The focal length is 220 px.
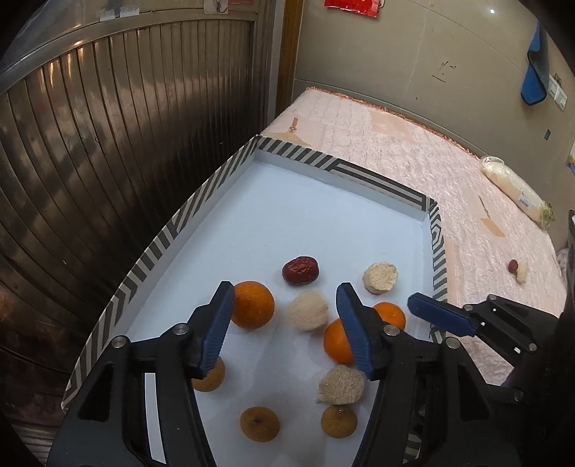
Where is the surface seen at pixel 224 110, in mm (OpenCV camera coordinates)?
(-131, -274, 418)

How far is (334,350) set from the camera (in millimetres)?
125

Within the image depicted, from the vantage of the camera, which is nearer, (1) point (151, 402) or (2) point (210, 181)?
(1) point (151, 402)

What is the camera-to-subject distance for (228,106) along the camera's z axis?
424 mm

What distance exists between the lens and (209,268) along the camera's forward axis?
0.170m

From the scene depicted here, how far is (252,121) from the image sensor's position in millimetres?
565

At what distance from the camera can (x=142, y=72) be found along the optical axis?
0.183 metres

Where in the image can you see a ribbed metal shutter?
(90,144)

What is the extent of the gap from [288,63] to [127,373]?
0.739m

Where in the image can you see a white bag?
(514,194)

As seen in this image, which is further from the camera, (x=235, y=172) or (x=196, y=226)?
(x=235, y=172)

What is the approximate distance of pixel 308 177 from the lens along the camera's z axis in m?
0.249

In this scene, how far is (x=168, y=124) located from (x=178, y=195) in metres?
0.139

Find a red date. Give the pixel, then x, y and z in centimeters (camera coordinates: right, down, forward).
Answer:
(300, 270), at (1.2, 2.6, 15.9)

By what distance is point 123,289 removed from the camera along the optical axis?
11.7 cm

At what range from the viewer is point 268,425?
9.1 cm

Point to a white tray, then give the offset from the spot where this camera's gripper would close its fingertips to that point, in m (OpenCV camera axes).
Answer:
(323, 201), offset (0.042, -0.070, 0.098)

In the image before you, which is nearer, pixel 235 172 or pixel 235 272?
pixel 235 272

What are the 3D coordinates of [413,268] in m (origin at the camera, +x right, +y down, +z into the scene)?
(0.126, 0.033, 0.190)

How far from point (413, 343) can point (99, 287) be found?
35.2cm

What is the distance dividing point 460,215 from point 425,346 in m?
0.289
